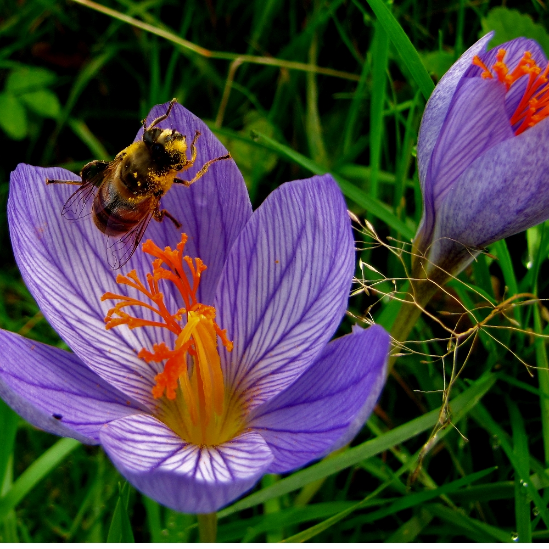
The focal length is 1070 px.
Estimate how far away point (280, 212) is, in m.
0.111
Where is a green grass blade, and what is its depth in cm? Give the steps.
Location: (367, 448)
Edges: (218, 517), (495, 381)
Apparent span = sqrt((495 - 218)**2 + (517 - 381)**2) = 309 px
Real span ~ 3.4 cm
Distance = focal length * real span / apparent span = 1070 * 3.4 / 309 = 11.8 cm
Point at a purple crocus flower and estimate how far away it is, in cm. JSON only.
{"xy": [179, 328], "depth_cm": 11.3}
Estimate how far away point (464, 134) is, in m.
0.103
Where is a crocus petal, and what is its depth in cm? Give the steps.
Location: (76, 279)
Edges: (16, 169), (146, 404)
Apparent span = sqrt((146 - 16)**2 + (404 - 169)**2) = 269 px
Real span ~ 2.9 cm
Distance = focal length * real span / apparent span = 1070 * 2.9 / 269 = 11.5 cm
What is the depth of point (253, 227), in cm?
11.3
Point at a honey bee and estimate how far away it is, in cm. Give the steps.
Location: (133, 188)
Edges: (95, 225), (199, 132)
Apparent span = sqrt((199 - 95)**2 + (225 - 132)**2) = 140 px
Real span ~ 1.5 cm
Distance = focal length * real span / apparent span = 1070 * 1.5 / 140 = 11.5 cm
